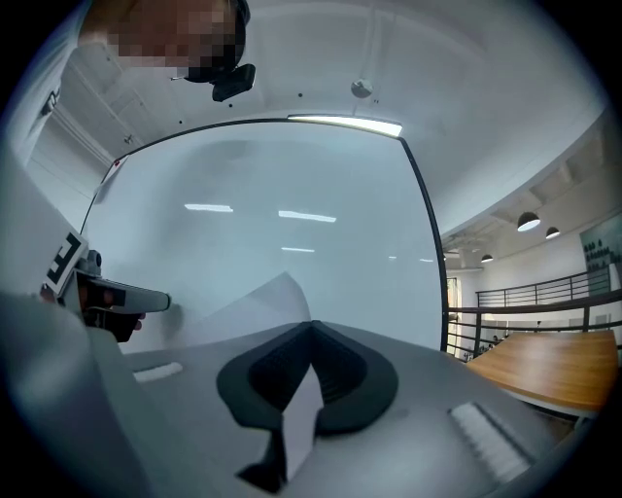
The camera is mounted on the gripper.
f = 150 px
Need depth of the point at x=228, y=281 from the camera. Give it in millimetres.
203 millimetres
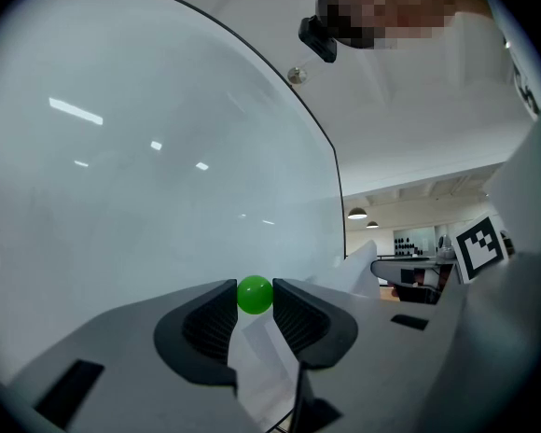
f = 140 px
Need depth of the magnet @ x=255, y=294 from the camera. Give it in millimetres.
103 millimetres
